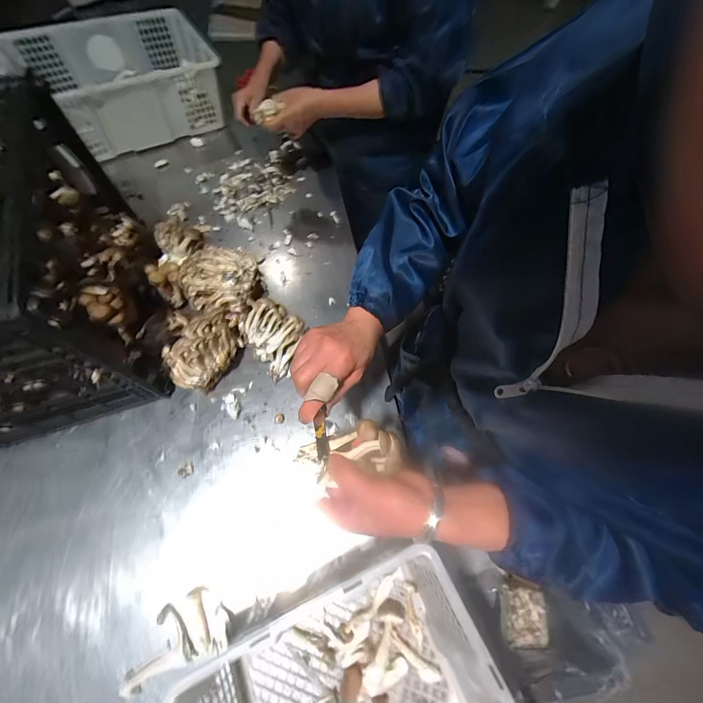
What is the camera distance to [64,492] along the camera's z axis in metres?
0.576

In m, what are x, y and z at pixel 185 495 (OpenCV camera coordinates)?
(-0.303, 0.264, 0.581)

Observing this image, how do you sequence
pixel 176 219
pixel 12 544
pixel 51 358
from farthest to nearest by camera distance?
pixel 176 219 → pixel 12 544 → pixel 51 358

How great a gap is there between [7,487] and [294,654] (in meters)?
0.584

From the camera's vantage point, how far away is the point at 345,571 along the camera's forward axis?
1.788ft

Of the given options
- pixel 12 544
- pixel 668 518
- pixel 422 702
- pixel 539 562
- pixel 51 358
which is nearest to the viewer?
pixel 668 518

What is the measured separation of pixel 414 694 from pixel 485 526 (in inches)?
16.19

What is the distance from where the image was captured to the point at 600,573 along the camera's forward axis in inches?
11.01

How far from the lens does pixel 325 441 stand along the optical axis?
335 mm

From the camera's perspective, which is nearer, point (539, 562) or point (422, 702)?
point (539, 562)

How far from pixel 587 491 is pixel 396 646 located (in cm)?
43.7

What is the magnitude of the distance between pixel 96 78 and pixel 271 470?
1433 millimetres

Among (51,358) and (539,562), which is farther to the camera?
(51,358)

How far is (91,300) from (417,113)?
2.542 ft

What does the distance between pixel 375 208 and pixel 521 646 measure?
3.951ft

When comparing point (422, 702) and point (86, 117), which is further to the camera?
point (86, 117)

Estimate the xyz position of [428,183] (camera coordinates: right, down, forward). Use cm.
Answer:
(9.8, -21.6, 40.7)

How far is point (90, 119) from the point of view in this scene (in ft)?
2.860

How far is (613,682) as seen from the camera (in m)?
0.691

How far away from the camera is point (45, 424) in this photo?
1.943 ft

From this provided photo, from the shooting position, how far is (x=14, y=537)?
1.817ft

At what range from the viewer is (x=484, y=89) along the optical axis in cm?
32.5

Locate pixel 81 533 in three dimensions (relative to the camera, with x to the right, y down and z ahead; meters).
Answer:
(-0.476, 0.321, 0.560)
